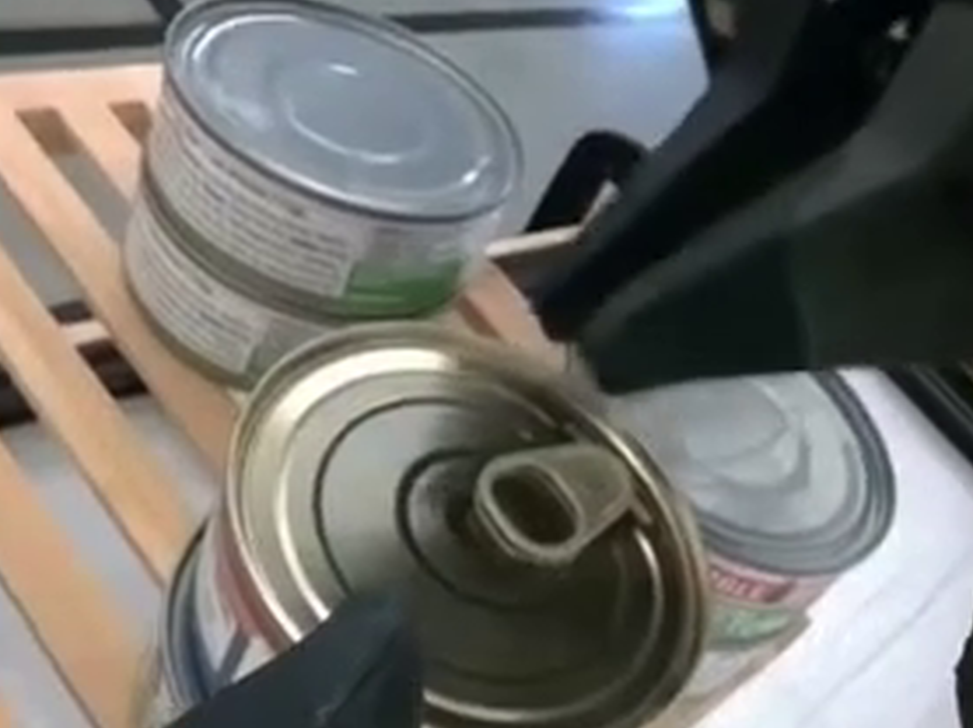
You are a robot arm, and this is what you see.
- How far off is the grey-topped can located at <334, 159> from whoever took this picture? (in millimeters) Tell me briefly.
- Somewhere near 255 millimetres.
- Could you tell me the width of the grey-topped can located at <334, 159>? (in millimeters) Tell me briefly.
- My estimate is 79 millimetres.
